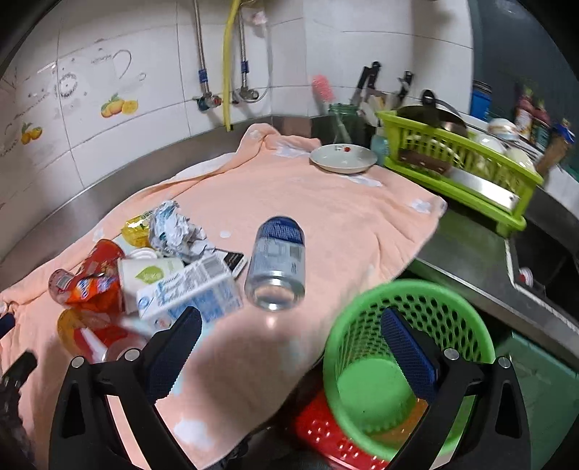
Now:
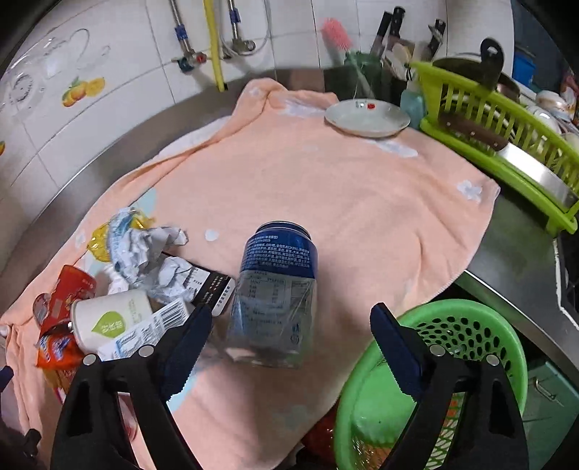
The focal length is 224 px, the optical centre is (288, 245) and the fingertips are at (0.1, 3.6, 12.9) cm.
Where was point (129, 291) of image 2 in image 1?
[165, 258]
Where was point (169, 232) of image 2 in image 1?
[194, 227]
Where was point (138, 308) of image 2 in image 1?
[175, 267]
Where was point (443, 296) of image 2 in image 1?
[401, 279]
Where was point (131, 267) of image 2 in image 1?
[175, 236]
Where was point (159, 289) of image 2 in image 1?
[192, 256]
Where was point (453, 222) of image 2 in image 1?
[404, 226]
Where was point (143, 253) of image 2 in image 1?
[185, 229]
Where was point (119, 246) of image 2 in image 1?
[165, 223]
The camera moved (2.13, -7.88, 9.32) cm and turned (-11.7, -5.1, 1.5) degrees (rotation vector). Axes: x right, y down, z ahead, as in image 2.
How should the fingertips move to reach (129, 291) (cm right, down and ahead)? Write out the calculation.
Match in image 1: (165, 258)
Lens distortion: too large to triangulate
Depth ≈ 17.3 cm
Right of the camera ≈ -15.5 cm
Down from the camera ≈ 4.4 cm
Offset = (right, down, depth) - fingertips = (-15.5, 4.4, 17.3) - (0.1, 3.6, 12.9) = (-15.6, 0.8, 4.4) cm
Between the fingers? no
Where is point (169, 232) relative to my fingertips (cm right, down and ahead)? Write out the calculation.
Match in image 1: (194, 227)
Lens distortion: large, but it mostly cancels out here
Without the rotation = (194, 227) rotated by (11.7, 5.1, -1.5) degrees = (213, 183)
Parallax in y = 183 - 232 = -49 px
Pixels from centre = 183 - 245 = -62 px
Depth = (focal length * move down - pixels from centre * move ahead) / parallax = (224 * (-7.88) - (-62) * 9.32) / (-49) = (-1765.12 - (-577.84)) / (-49) = -1187.28 / (-49) = 24.2 cm
Right of the camera ≈ -14.3 cm
Down from the camera ≈ -1.7 cm
Offset = (right, down, depth) - fingertips = (-14.3, -1.7, 24.2) - (0.1, 3.6, 12.9) = (-14.4, -5.3, 11.3) cm
Between the fingers? no
